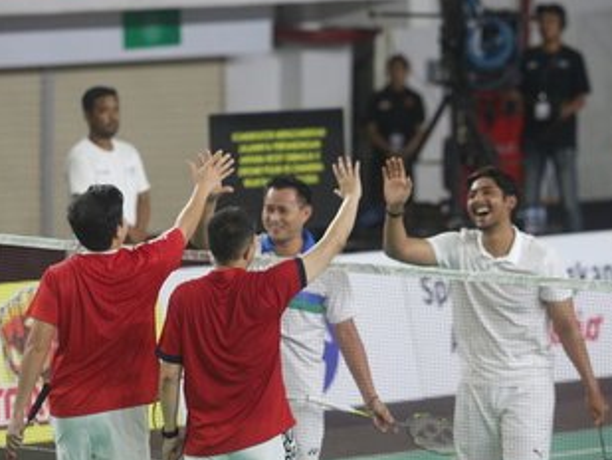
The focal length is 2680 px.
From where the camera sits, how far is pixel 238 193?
2094cm

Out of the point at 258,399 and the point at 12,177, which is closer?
the point at 258,399

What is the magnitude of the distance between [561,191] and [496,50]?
6.19ft

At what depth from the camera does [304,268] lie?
39.7 ft

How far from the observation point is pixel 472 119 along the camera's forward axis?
87.8ft

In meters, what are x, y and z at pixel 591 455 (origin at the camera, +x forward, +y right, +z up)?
(18.47, 1.96, -1.55)

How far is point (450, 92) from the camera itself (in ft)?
88.5

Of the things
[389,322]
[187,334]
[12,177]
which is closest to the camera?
[187,334]

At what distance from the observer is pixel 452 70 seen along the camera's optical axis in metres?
26.9

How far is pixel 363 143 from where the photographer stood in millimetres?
31017

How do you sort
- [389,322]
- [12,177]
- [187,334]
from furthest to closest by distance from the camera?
[12,177]
[389,322]
[187,334]

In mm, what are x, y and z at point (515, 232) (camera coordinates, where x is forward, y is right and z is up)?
(13363, 1045, -15)

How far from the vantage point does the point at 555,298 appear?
13.0 meters

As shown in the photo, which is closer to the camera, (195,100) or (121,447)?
(121,447)

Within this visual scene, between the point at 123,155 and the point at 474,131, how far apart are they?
7648 millimetres

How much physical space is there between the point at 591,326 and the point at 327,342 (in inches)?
105

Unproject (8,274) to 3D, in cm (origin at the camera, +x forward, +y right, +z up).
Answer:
(1937, -215, -32)

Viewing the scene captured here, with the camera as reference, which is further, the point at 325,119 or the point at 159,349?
the point at 325,119

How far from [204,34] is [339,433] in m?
11.0

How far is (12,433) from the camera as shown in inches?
490

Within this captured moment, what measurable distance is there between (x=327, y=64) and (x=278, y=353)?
1886 cm

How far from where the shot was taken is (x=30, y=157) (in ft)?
94.5

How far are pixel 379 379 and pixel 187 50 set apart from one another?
10.8m
